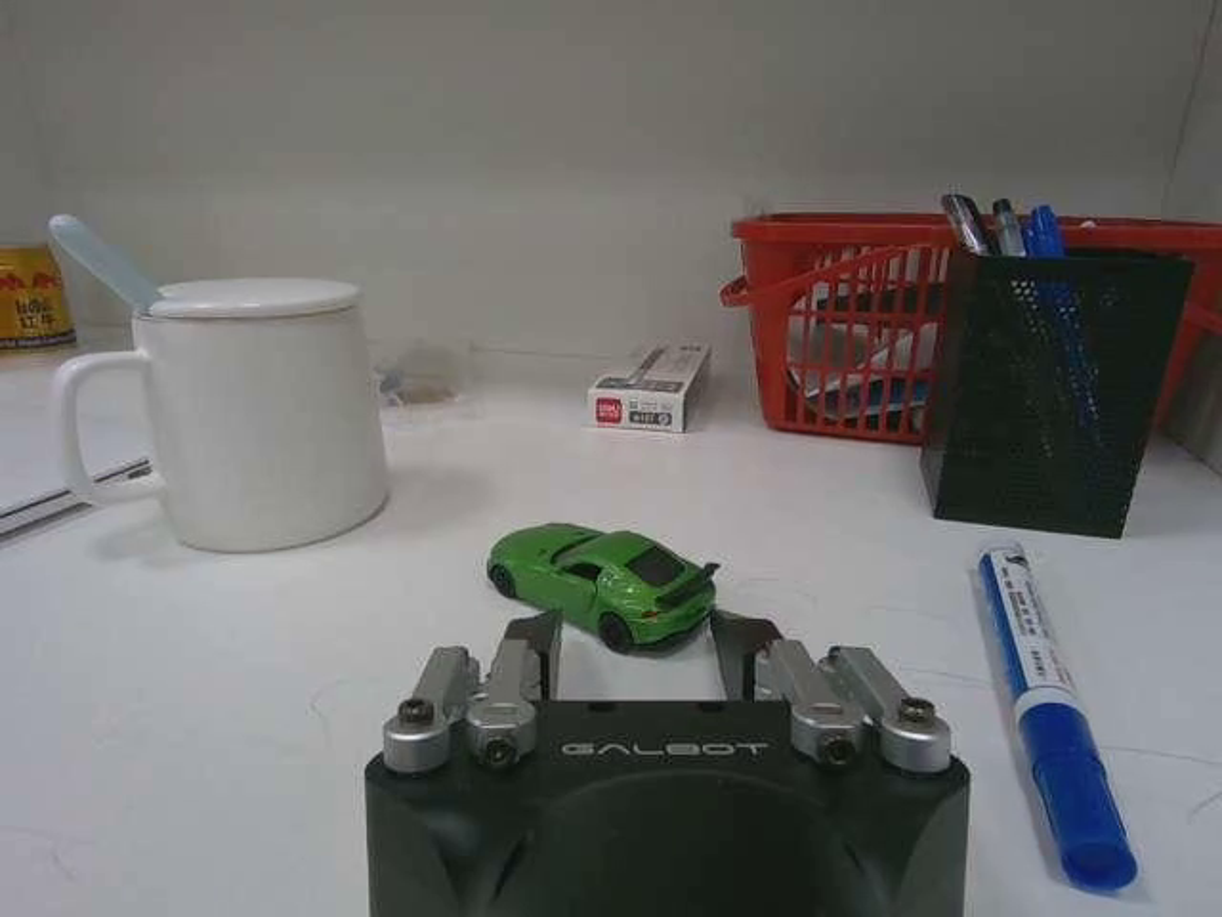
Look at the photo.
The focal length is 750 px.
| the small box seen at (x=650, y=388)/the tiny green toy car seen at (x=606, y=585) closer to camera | The tiny green toy car. |
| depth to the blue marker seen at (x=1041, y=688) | 19 cm. |
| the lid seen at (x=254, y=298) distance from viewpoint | 27 cm. |
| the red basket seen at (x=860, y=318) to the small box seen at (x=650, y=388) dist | 12 cm. |
